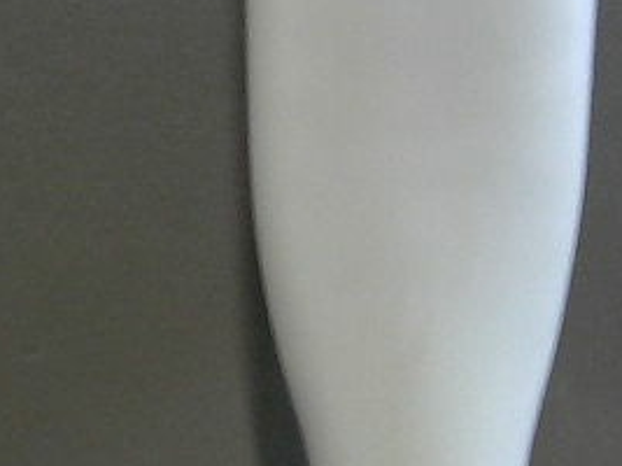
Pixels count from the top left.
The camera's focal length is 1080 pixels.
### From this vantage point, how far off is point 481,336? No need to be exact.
16 cm

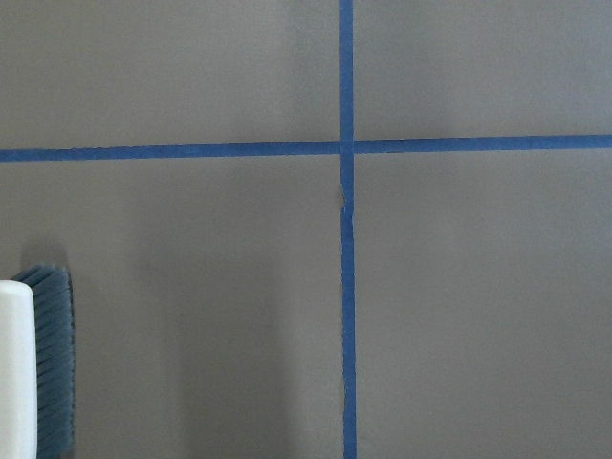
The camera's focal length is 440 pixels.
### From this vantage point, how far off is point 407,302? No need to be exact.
34 cm

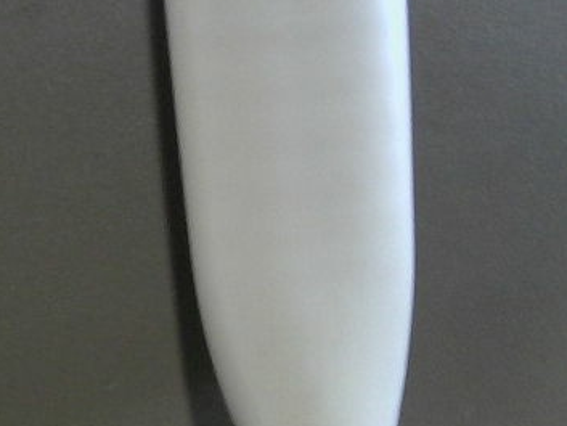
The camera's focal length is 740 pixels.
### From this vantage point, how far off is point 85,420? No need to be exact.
18 cm

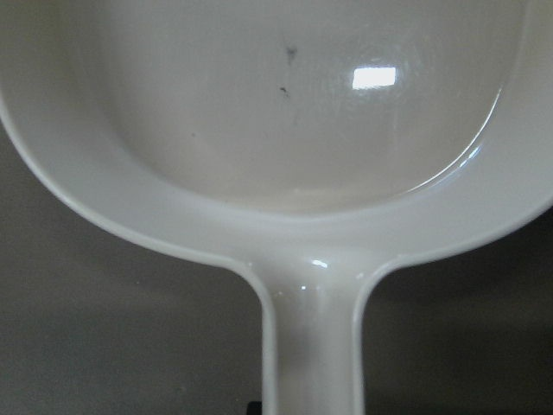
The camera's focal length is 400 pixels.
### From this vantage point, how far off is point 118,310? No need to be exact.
21 cm

